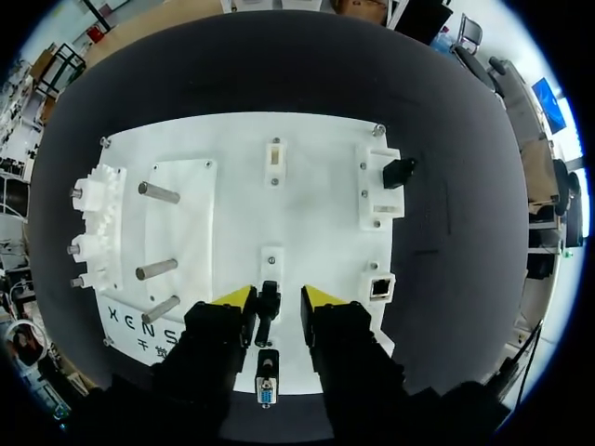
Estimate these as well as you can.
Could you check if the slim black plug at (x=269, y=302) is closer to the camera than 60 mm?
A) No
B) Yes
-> A) No
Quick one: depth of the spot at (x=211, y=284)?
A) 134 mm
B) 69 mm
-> A) 134 mm
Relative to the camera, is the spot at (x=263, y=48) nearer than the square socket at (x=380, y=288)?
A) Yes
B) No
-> B) No
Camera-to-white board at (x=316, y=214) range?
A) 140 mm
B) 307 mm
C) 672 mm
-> A) 140 mm
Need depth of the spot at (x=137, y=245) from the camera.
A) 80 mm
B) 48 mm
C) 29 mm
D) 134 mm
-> D) 134 mm
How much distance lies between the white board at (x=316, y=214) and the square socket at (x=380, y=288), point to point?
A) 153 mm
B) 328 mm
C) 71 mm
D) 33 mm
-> C) 71 mm
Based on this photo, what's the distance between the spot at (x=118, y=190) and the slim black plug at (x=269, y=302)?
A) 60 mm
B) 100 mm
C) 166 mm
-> C) 166 mm
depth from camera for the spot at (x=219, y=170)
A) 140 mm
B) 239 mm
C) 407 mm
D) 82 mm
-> A) 140 mm
